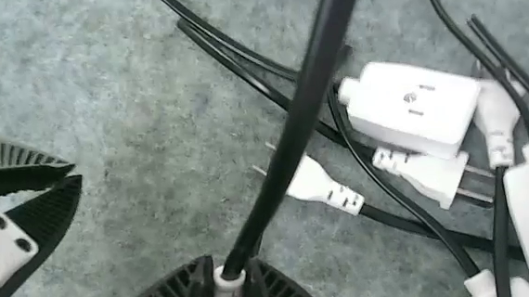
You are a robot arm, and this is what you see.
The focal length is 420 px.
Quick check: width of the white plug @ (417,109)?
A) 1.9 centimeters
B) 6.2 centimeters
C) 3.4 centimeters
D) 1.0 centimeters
C
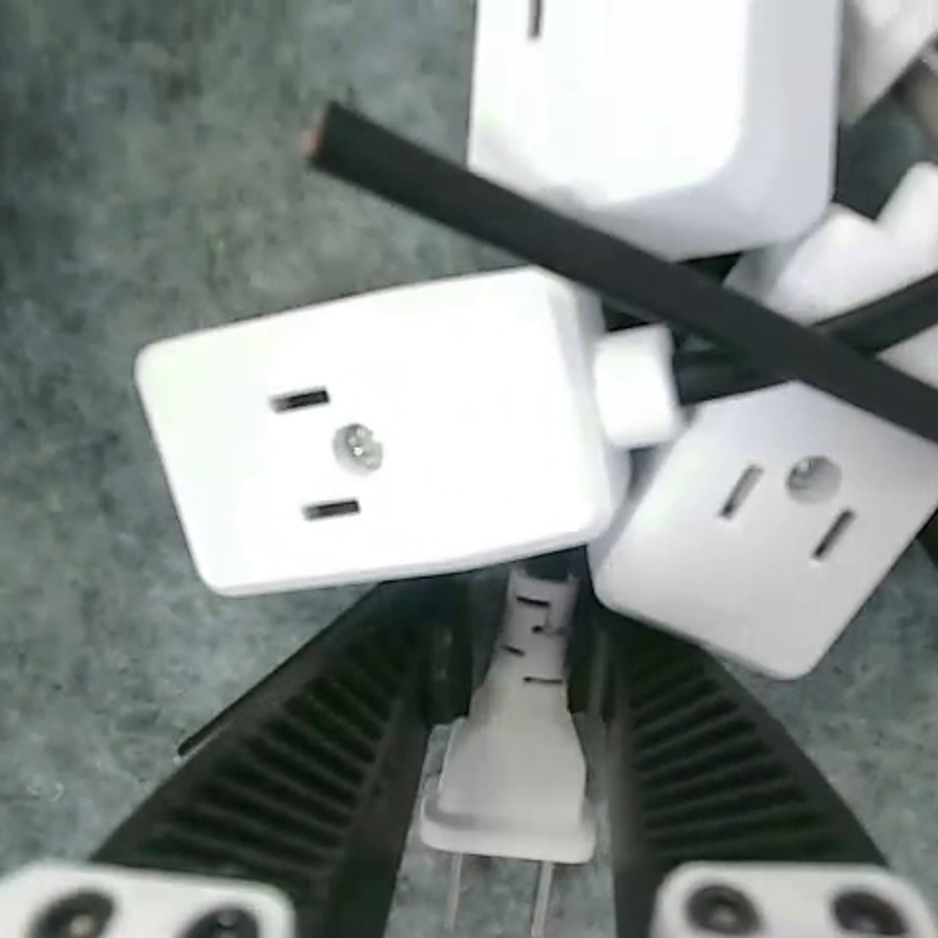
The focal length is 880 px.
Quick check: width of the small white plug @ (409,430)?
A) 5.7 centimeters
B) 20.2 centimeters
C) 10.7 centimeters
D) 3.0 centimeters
D
